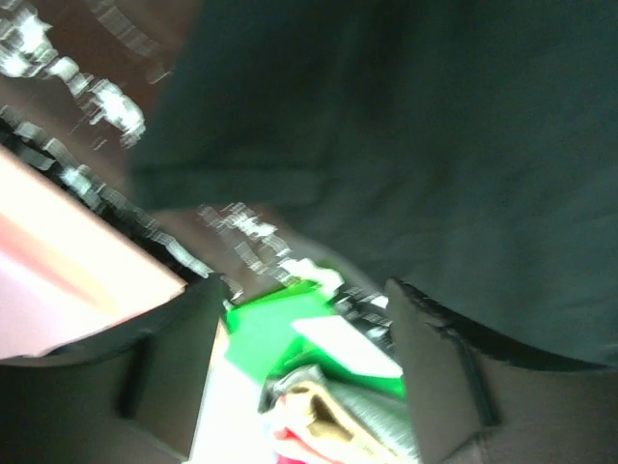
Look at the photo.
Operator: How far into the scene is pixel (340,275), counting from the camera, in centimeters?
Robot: 23.2 centimeters.
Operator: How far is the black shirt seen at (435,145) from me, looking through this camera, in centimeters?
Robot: 14.6 centimeters.
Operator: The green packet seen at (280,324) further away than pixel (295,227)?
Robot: Yep.
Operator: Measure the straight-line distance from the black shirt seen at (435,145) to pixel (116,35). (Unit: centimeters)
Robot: 15.0 centimeters.
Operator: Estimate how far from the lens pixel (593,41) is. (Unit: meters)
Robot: 0.105 meters.
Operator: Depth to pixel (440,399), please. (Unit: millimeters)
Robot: 87 millimeters.
